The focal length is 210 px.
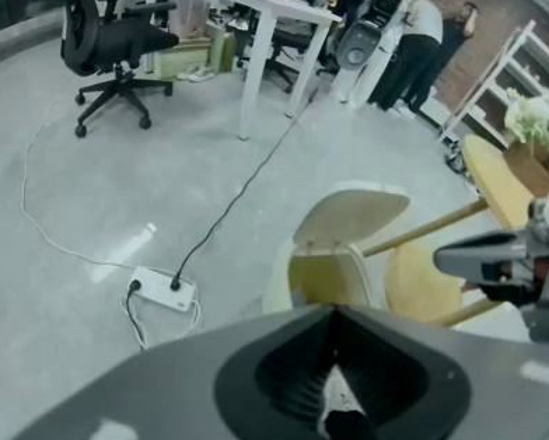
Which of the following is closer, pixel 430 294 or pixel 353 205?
pixel 353 205

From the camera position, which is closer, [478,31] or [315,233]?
[315,233]

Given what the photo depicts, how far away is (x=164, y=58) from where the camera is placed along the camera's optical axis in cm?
127.5

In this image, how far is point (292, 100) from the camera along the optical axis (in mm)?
1368

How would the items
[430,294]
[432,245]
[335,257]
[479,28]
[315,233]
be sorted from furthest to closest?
[479,28] > [432,245] > [430,294] > [335,257] > [315,233]

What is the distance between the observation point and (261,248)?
87.8 centimetres

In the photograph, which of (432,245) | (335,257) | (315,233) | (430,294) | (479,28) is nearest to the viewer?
(315,233)

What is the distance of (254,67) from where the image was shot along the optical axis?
34.10 inches

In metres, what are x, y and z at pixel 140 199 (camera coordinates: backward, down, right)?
(-0.879, -0.076, -0.578)

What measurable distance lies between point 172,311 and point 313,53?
1489 millimetres

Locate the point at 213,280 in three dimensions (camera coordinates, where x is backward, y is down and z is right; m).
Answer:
(-0.773, 0.219, -0.223)

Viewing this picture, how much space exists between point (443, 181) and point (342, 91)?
1.37 meters

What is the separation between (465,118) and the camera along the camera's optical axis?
2116mm

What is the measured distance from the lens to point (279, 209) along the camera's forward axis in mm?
1002

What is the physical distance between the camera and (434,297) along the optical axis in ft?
1.87

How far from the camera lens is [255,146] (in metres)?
1.21

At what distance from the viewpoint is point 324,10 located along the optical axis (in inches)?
33.02

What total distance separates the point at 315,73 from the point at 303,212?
2.16 m

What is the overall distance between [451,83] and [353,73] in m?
1.99

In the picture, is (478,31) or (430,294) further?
(478,31)

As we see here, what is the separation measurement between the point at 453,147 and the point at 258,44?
7.834 ft

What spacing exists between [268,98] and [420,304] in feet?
5.57

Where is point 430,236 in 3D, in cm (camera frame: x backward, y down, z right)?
(-112.3, 12.7, 99.7)
